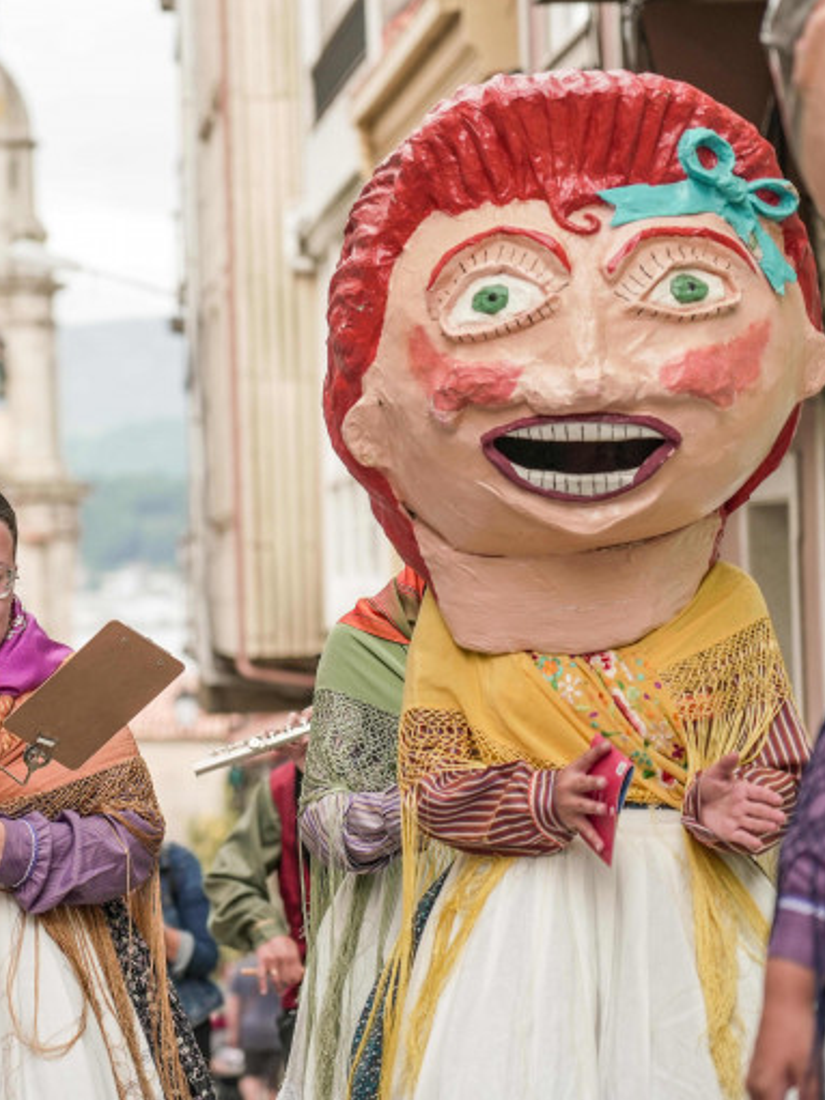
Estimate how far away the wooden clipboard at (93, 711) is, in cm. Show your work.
Endpoints: (23, 780), (162, 648)
Real size ≈ 38.2 cm
Size in pixels = √((162 - 23)² + (780 - 648)²) = 192 px
Focal length ≈ 3150 px
Depth = focal length × real size / size in pixels = 3150 × 38.2 / 192 = 626.7 cm
